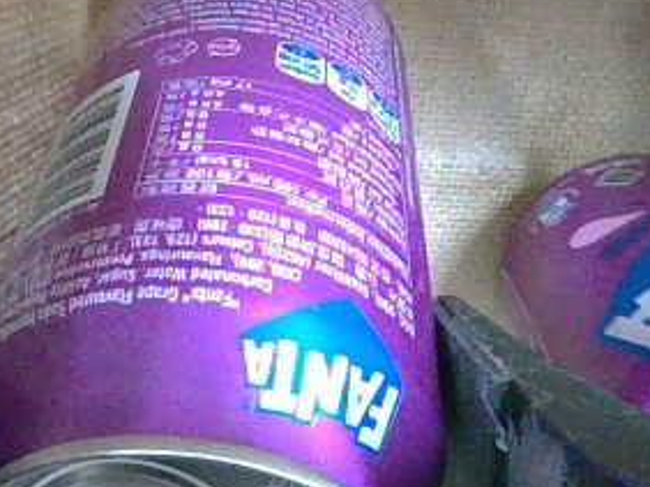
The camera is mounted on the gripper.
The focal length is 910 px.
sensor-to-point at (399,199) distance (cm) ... 13.4
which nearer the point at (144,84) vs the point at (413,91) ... point at (144,84)
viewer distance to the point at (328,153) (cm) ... 12.6
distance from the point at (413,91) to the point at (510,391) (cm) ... 14.8
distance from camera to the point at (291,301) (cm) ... 10.4
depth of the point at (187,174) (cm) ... 11.5
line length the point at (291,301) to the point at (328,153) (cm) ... 3.0
